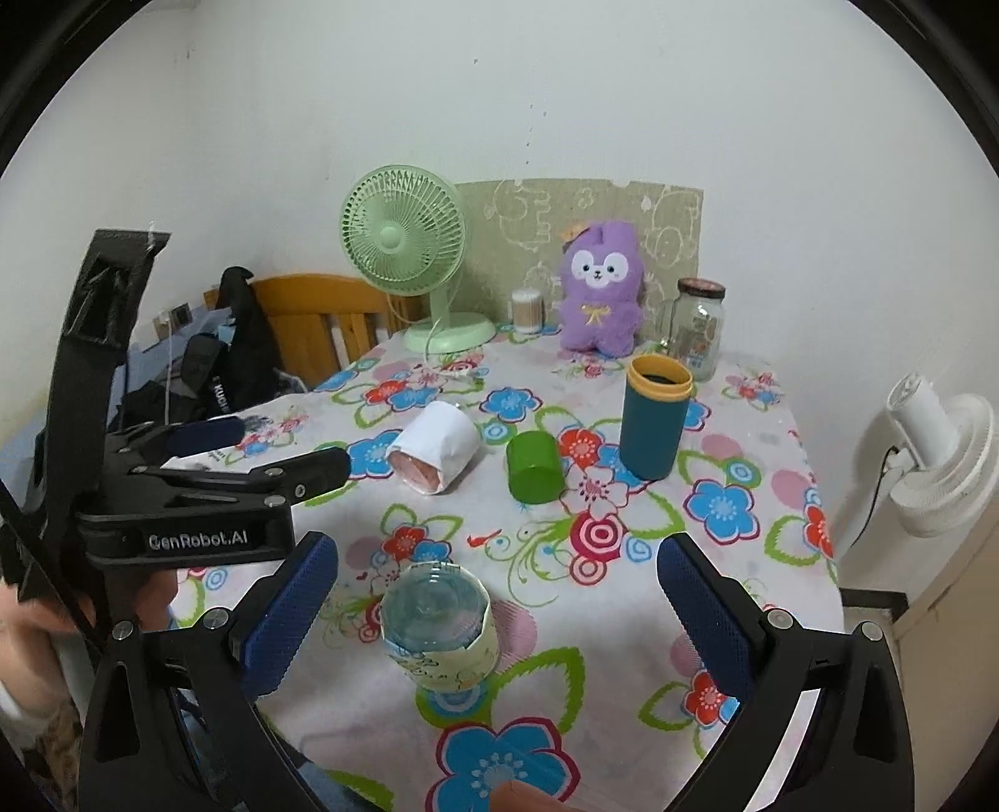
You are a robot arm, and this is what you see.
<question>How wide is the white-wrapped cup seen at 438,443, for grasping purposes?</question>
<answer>89 millimetres</answer>
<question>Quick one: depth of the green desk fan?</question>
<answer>The green desk fan sits about 496 millimetres away.</answer>
